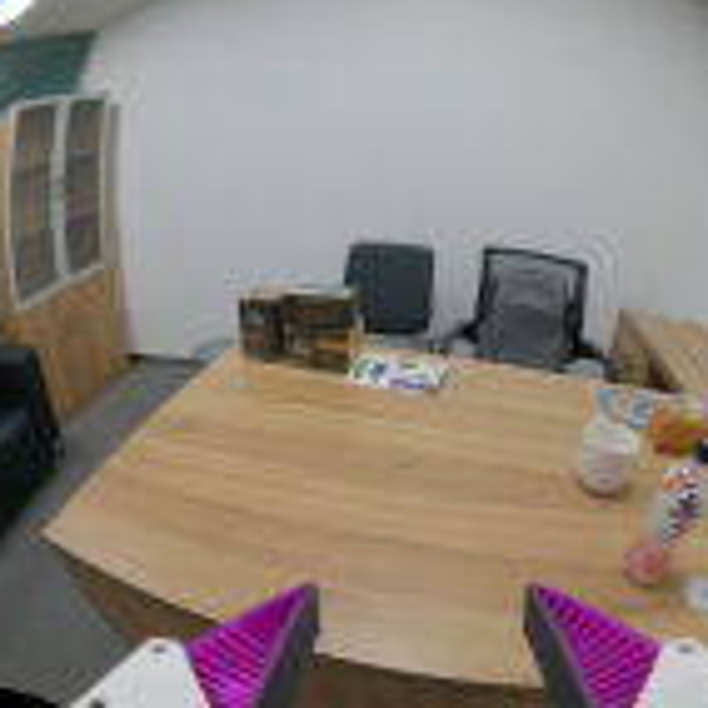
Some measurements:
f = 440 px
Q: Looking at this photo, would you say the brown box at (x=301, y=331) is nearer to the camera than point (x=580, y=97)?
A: Yes.
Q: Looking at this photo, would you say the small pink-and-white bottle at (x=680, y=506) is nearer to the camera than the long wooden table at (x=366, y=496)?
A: Yes.
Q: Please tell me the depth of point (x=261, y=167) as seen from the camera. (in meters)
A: 2.032
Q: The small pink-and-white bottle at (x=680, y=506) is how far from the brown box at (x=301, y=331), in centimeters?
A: 75.8
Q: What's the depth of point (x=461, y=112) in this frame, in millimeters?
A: 1702
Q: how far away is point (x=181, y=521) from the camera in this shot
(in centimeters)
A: 54.5
